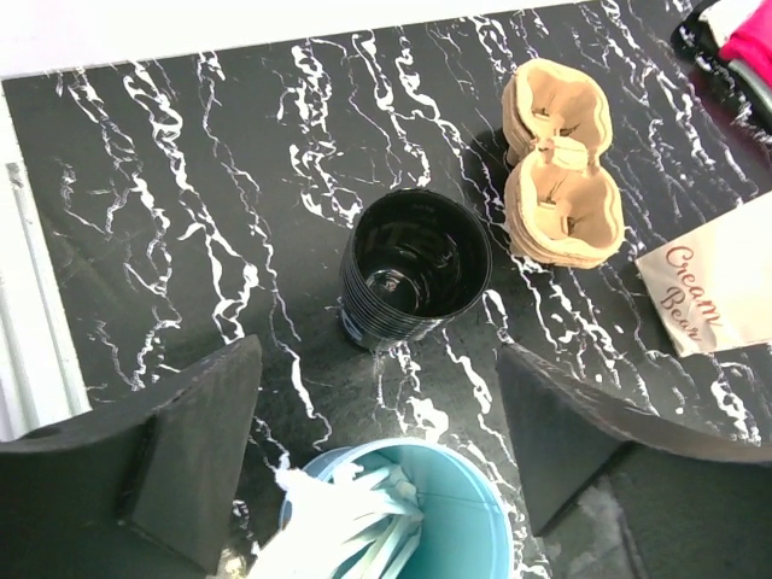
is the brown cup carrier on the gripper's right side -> yes
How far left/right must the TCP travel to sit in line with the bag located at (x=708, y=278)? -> right 0.295 m
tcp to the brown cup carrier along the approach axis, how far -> approx. 0.295 m
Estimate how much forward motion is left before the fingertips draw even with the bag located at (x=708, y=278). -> approx. 0.208 m
